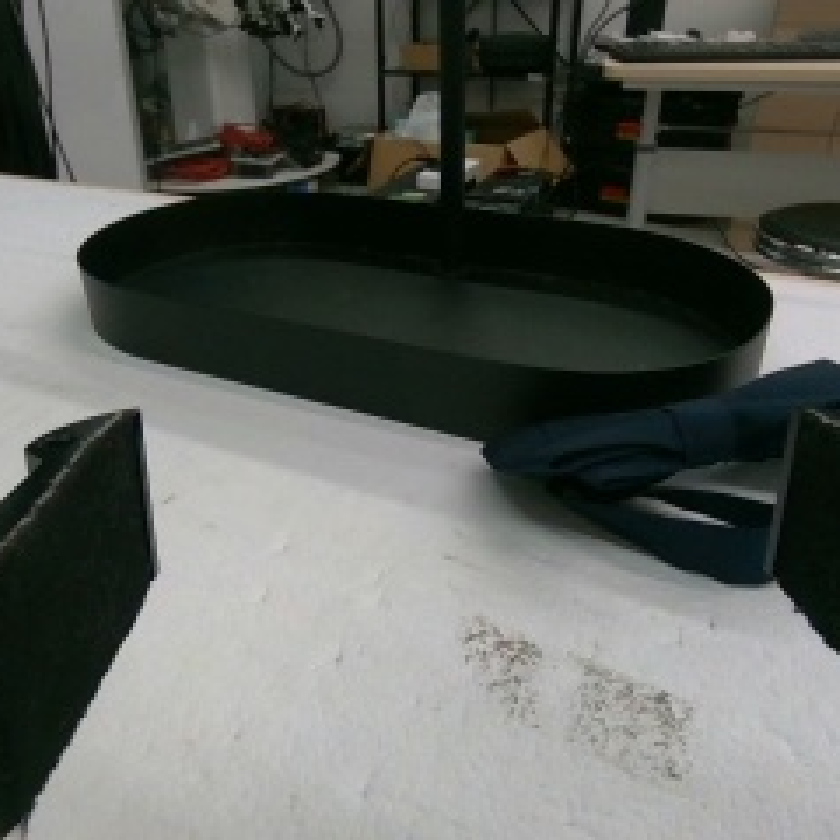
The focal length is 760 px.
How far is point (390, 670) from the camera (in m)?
0.17
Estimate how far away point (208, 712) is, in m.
0.16
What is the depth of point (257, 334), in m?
0.27
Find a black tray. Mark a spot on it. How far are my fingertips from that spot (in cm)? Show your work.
Where the fingertips would meet: at (440, 463), depth ≈ 11.2 cm
Black tray: at (470, 323), depth ≈ 32.9 cm
Forward = object depth − fingertip depth = 32.9 − 11.2 = 21.7 cm
Right of the fingertips ≈ 3.0 cm
Down from the fingertips ≈ -4.8 cm
Distance = √(forward² + right² + down²) = √(21.7² + 3.0² + (-4.8)²) = 22.4 cm
